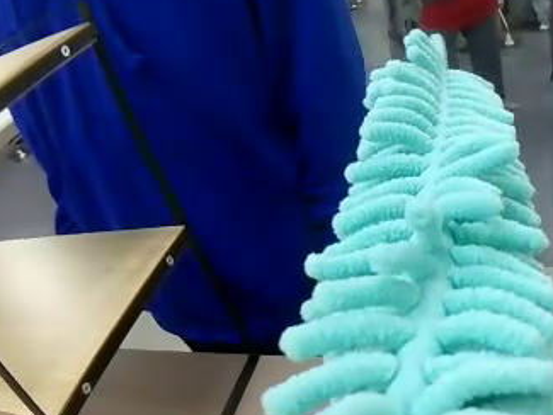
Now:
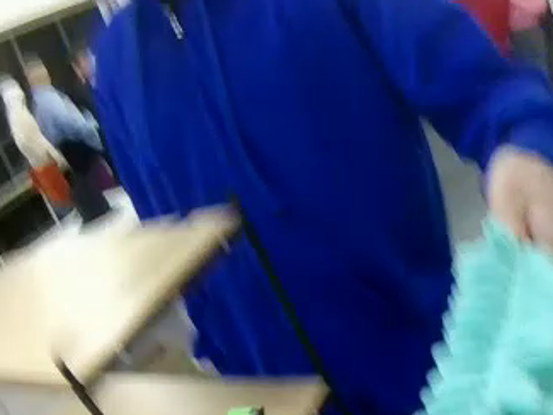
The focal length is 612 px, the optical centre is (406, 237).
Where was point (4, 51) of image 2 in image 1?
out of view
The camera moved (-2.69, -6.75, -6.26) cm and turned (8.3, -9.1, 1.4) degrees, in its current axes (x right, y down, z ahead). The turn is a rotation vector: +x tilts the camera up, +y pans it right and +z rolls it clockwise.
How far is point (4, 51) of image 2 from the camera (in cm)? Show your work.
Same point in image 1: out of view, so can't triangulate
Estimated depth ~ 549.5 cm
